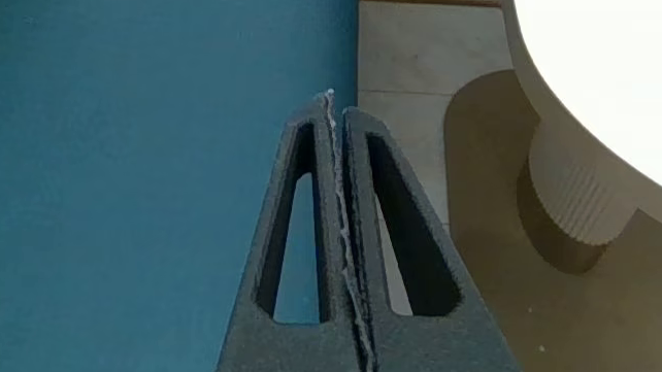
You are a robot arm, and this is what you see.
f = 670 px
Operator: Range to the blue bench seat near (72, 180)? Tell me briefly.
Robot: The camera is separated from the blue bench seat near (72, 180) by 63.4 cm.
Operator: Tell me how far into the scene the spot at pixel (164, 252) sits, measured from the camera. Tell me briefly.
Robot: The spot at pixel (164, 252) sits 58.7 cm from the camera.
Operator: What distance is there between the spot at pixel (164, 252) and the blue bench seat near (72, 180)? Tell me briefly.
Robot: The spot at pixel (164, 252) and the blue bench seat near (72, 180) are 13.0 cm apart.
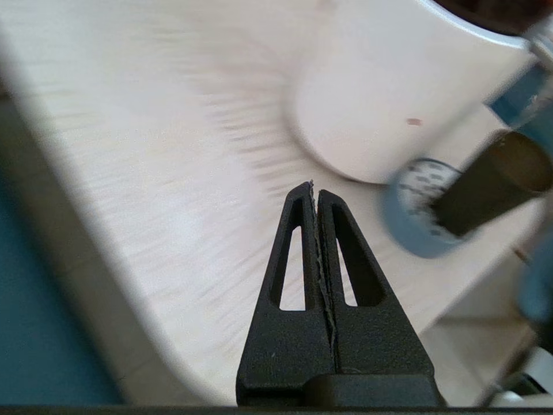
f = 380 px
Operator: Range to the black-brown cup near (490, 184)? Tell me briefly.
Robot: The camera is separated from the black-brown cup near (490, 184) by 37.4 cm.
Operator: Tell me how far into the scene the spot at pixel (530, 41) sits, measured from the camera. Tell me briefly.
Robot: The spot at pixel (530, 41) sits 32.4 cm from the camera.
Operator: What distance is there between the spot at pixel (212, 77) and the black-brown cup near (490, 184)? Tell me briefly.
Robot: The spot at pixel (212, 77) and the black-brown cup near (490, 184) are 38.7 cm apart.
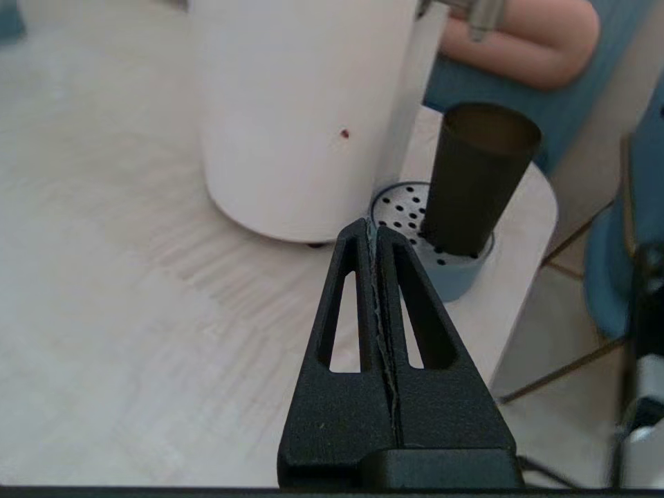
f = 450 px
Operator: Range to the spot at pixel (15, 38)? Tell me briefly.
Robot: The camera is separated from the spot at pixel (15, 38) by 70.7 cm.
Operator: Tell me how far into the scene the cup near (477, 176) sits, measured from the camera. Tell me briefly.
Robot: The cup near (477, 176) sits 34.1 cm from the camera.
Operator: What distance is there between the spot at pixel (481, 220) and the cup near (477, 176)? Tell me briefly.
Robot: The spot at pixel (481, 220) and the cup near (477, 176) are 4.7 cm apart.
